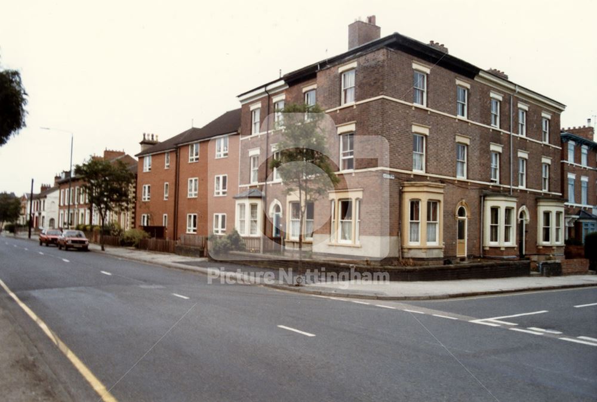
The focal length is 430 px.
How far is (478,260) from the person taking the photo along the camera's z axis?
23938mm

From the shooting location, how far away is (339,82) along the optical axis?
2330cm

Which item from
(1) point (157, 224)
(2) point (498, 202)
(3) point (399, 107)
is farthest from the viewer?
(1) point (157, 224)

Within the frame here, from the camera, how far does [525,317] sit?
11188 millimetres

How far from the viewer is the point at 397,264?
66.8 ft

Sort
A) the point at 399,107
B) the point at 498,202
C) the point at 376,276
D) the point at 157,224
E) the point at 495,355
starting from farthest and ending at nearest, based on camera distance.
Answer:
the point at 157,224
the point at 498,202
the point at 399,107
the point at 376,276
the point at 495,355

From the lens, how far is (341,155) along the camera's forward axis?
22766mm

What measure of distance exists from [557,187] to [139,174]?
39282 mm

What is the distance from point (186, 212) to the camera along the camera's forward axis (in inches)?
1503

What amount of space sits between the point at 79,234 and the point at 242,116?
17.6 m

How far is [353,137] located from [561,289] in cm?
1162

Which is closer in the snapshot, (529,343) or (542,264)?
(529,343)

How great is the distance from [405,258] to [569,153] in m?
23.4

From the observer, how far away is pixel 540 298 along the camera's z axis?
15133mm

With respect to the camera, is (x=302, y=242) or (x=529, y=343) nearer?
(x=529, y=343)

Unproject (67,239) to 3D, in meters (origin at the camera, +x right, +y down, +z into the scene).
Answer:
(-18.81, 3.16, 35.25)

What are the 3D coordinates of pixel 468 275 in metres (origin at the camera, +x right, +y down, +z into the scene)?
(7.80, 3.43, 19.86)

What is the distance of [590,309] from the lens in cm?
1290

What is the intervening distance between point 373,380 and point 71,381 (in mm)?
3873

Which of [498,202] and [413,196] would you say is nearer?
[413,196]

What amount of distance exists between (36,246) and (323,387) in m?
44.3

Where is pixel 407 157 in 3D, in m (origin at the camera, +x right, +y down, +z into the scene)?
(5.43, -2.14, 21.55)

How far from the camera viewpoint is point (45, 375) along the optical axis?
5.66 metres
